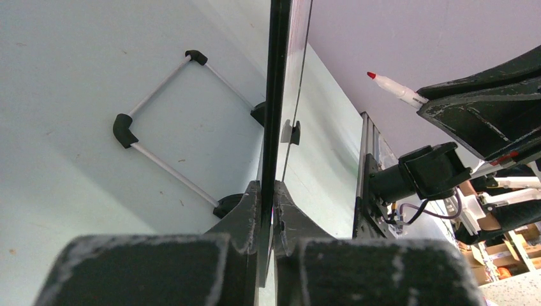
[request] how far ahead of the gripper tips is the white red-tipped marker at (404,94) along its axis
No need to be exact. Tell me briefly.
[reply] Roughly 94 mm ahead of the tips.
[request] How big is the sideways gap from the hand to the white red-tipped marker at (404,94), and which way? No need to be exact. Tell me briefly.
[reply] 107 mm to the right, more or less.
